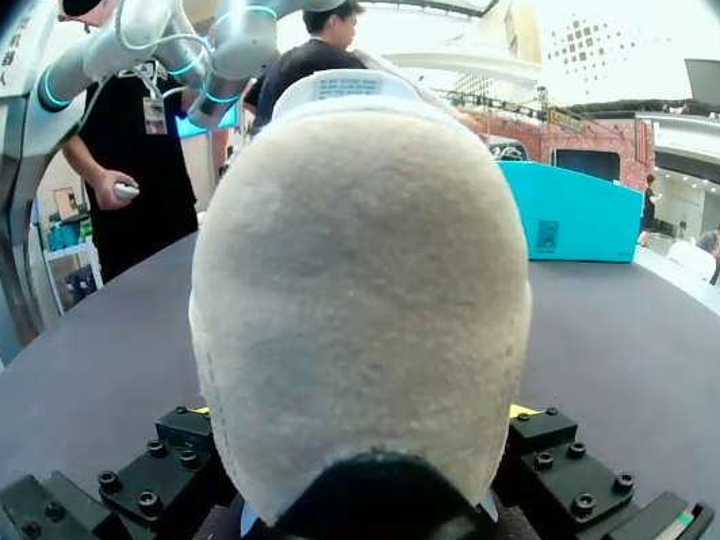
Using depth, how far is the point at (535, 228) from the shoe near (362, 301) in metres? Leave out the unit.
0.392
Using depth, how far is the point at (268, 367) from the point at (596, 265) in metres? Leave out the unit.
0.494
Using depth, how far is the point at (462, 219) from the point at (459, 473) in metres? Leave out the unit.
0.051
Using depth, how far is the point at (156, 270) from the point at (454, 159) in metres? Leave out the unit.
0.473
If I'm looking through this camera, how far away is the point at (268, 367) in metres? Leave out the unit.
0.046
